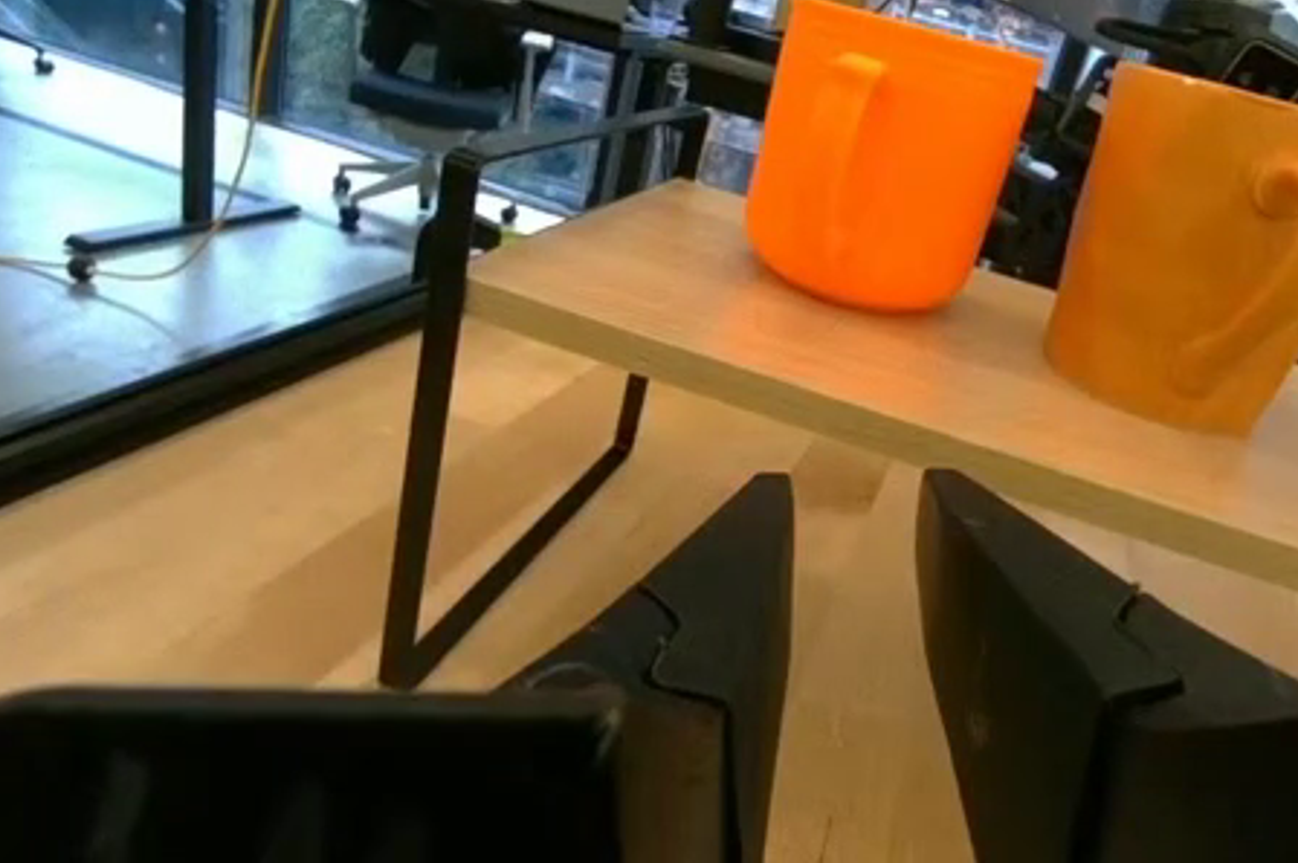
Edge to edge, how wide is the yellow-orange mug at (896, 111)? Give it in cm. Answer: I'd say 8 centimetres.
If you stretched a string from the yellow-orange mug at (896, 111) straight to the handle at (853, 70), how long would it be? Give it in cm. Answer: Straight line: 2 centimetres.
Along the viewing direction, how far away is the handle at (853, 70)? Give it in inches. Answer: 11 inches.
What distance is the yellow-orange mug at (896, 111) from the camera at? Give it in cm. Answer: Roughly 28 centimetres from the viewpoint.
